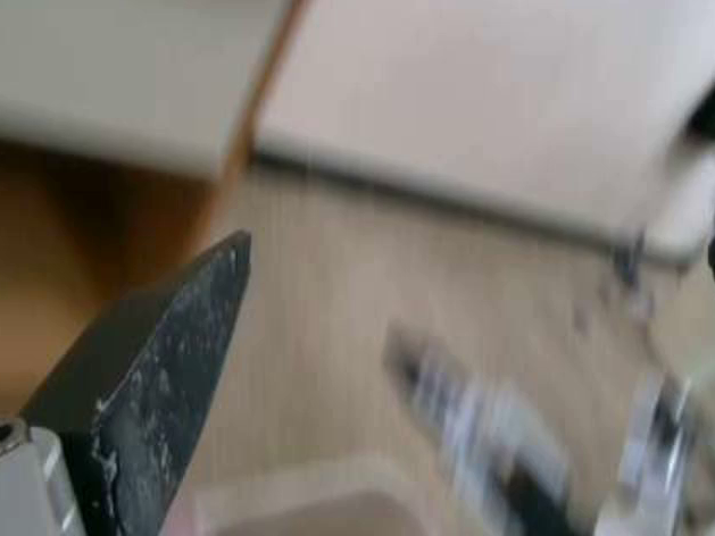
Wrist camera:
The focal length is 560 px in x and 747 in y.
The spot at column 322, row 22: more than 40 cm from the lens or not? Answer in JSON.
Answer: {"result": true}
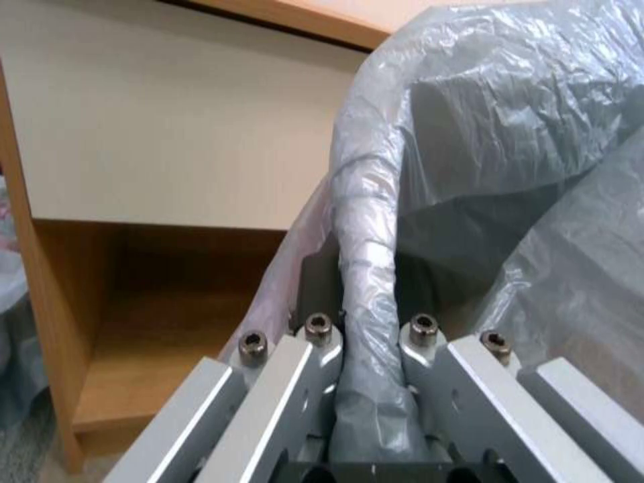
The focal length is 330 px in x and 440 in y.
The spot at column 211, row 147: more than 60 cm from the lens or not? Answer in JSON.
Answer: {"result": false}
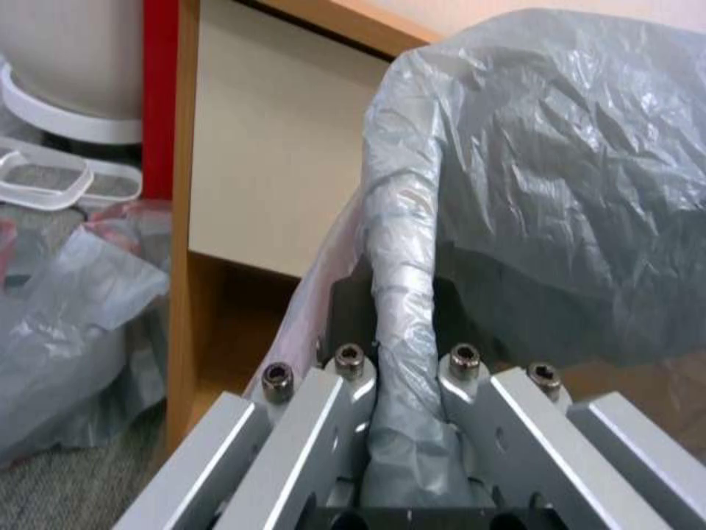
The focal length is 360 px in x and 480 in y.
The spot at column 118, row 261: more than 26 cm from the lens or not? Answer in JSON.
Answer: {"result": true}
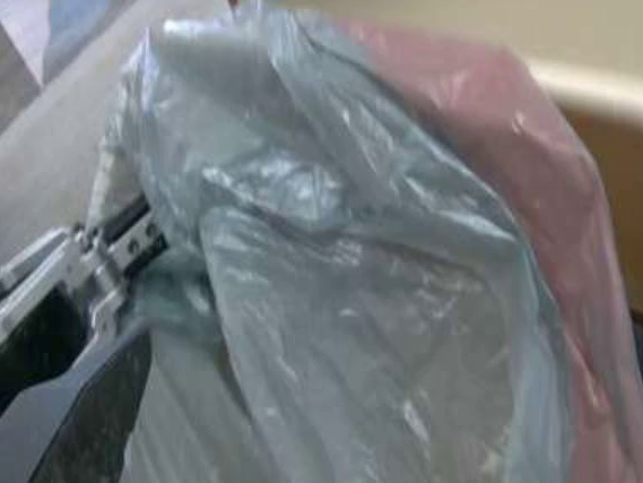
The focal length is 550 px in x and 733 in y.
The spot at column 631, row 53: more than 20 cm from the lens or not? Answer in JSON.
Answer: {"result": true}
